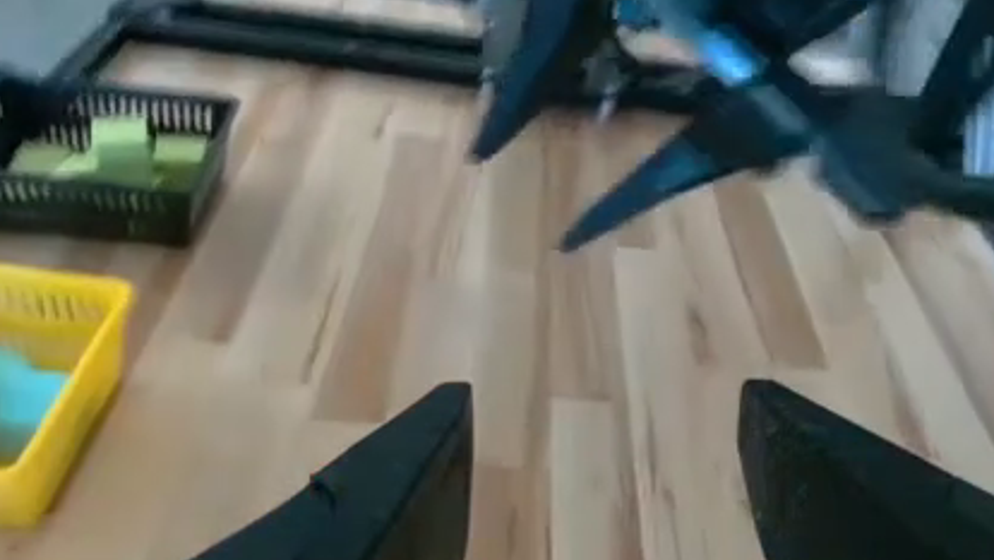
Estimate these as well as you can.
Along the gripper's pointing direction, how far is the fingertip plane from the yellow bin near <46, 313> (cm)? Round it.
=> ~26 centimetres.
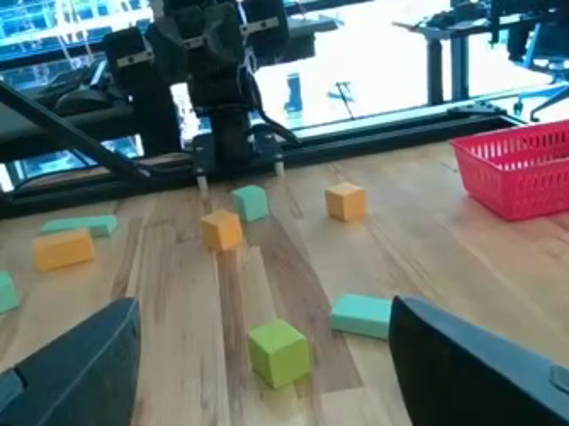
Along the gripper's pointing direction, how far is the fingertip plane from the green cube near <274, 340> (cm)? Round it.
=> ~22 centimetres.
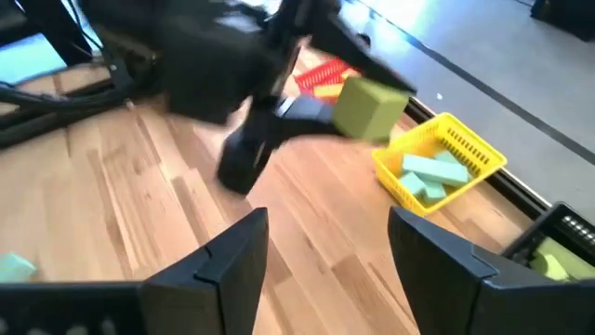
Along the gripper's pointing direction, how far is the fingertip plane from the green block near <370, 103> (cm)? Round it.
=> ~11 centimetres.
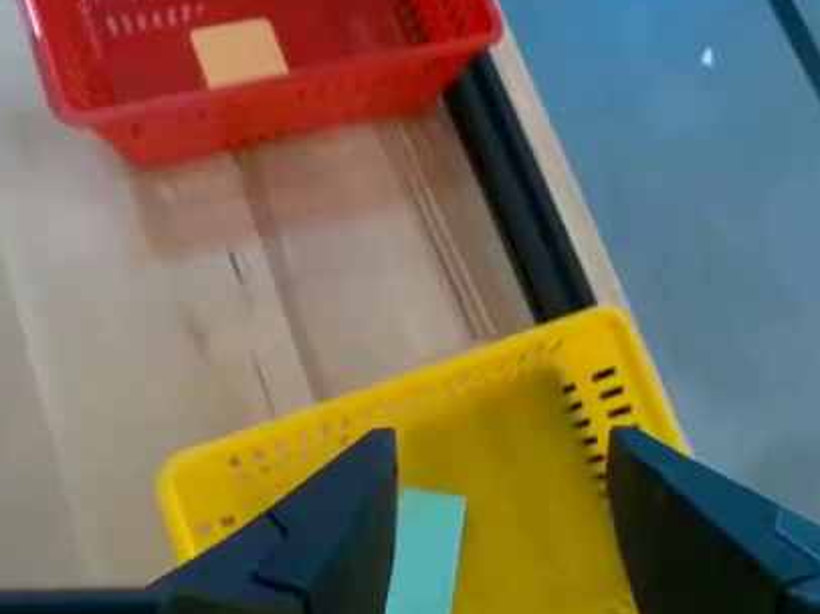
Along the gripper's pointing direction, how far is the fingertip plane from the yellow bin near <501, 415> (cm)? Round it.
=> ~14 centimetres.
